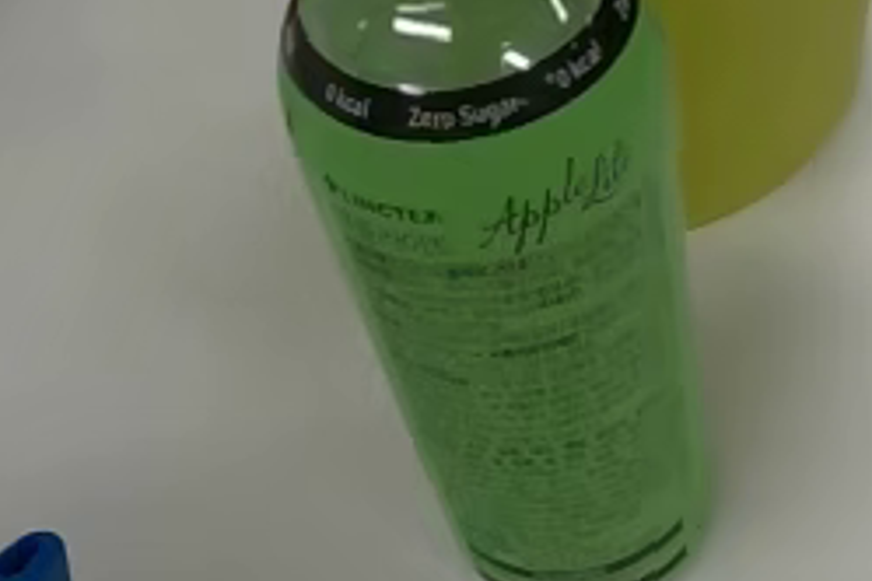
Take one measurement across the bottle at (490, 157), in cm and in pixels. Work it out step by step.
Physical size ~ 5.9 cm
Endpoints: (325, 226), (668, 84)
Apparent size = sqrt((668 - 325)**2 + (226 - 84)**2) = 371 px
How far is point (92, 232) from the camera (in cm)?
41.5
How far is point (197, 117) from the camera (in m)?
0.444
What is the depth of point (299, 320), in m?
0.383
